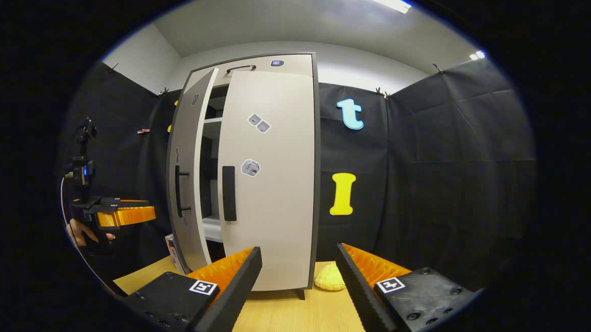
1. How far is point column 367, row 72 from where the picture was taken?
49.8 inches
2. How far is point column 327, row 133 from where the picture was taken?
43.5 inches
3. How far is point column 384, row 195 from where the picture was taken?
42.0 inches
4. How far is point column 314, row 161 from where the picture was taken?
17.8 inches
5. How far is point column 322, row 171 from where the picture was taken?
42.8 inches
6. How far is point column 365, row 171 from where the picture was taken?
42.6 inches
